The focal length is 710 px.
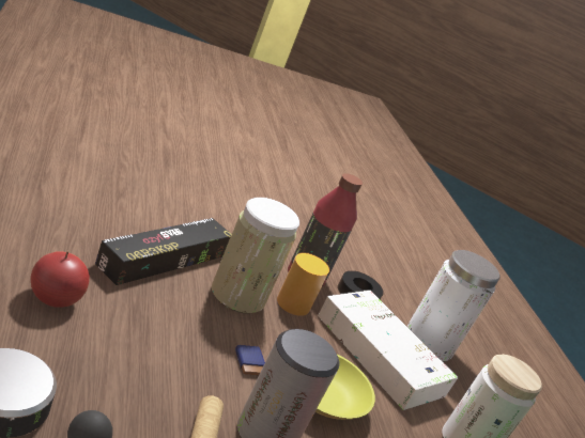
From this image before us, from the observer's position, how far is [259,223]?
843mm

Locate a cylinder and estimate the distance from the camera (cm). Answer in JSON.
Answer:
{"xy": [303, 284], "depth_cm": 92.5}

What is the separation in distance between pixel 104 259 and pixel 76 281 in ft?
0.341

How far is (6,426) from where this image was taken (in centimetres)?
59.8

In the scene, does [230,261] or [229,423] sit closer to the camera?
[229,423]

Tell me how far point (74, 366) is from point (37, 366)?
0.226 feet

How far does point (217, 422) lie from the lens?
694 mm

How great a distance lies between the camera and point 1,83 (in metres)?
1.208

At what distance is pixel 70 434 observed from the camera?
2.007ft

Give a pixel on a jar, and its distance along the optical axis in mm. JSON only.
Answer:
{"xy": [453, 302], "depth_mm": 933}

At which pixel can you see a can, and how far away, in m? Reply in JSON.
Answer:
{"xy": [4, 393], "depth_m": 0.607}

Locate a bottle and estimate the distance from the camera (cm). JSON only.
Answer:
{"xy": [331, 222], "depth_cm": 97.2}

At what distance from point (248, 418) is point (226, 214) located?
0.463m

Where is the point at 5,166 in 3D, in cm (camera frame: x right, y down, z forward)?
(-40.7, -7.5, 98.9)

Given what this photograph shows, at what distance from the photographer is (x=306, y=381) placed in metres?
0.659

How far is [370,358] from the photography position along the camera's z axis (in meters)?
0.896

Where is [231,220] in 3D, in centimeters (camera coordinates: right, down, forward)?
(-9.5, 0.3, 110.3)

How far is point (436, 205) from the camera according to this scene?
4.891 ft

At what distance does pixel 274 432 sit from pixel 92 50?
1082 millimetres
